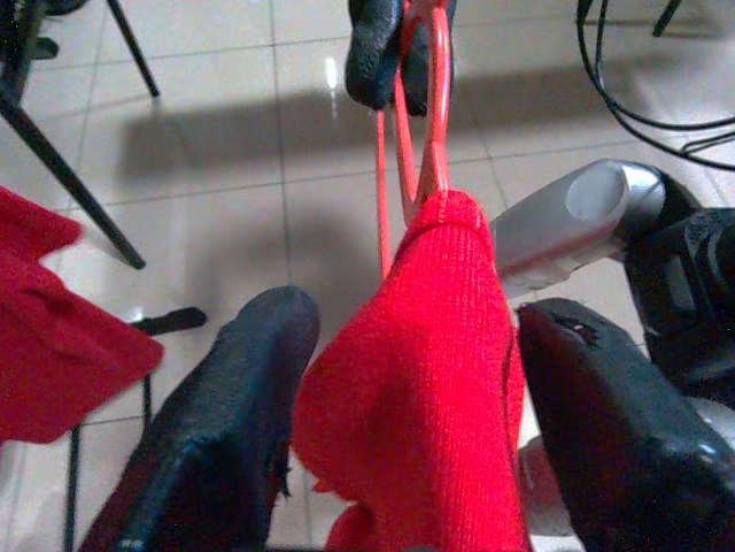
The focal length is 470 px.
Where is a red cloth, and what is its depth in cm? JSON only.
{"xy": [407, 414], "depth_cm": 7.7}
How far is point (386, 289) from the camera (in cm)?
9.6
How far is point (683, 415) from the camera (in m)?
0.061
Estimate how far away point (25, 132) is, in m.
0.686
